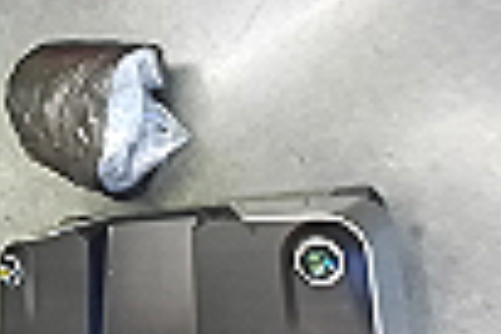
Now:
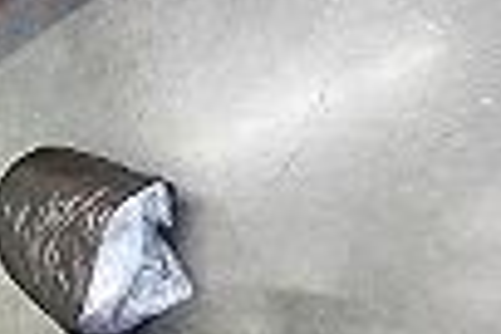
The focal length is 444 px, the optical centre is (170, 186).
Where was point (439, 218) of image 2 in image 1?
[373, 29]
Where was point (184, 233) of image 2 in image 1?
[175, 95]
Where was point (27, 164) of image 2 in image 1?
[32, 58]
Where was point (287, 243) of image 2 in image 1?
[259, 80]
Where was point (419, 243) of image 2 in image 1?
[360, 52]
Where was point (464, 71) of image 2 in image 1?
out of view
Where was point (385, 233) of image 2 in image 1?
[334, 52]
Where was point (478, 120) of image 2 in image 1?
out of view
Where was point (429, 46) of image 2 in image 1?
out of view
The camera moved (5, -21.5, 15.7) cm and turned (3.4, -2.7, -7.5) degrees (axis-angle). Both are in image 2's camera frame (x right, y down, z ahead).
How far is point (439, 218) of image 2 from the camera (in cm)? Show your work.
Match in image 1: (373, 29)
Lens distortion: small
Corrected for the turn = (373, 29) rotated by (-3.4, 2.7, 7.5) degrees = (412, 84)
Shift in y = 84 − 218 = -134 px
Pixels from centre = 84 − 186 = -102 px
Depth = (focal length × move down − pixels from centre × move ahead) / shift = (444 × (-21.5) − (-102) × 15.7) / (-134) = (-9546 − (-1601.4)) / (-134) = -7944.6 / (-134) = 59.3 cm
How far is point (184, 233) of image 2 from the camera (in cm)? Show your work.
Match in image 1: (175, 95)
Lens distortion: small
Corrected for the turn = (175, 95) rotated by (-3.4, 2.7, 7.5) degrees = (206, 125)
Shift in y = 125 − 233 = -108 px
Pixels from centre = 125 − 186 = -61 px
Depth = (focal length × move down − pixels from centre × move ahead) / shift = (444 × (-21.5) − (-61) × 15.7) / (-108) = (-9546 − (-957.7)) / (-108) = -8588.3 / (-108) = 79.5 cm
